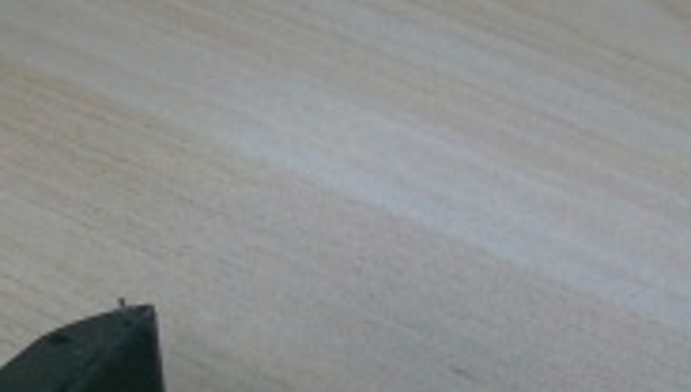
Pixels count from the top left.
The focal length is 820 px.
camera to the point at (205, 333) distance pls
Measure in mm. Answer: ~111 mm
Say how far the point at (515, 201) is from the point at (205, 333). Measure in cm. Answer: ~4.8 cm
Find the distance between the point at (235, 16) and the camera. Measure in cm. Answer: ~14.5 cm
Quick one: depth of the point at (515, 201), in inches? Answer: ~4.7 in
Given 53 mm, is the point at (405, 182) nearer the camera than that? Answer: No
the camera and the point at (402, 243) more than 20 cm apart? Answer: No
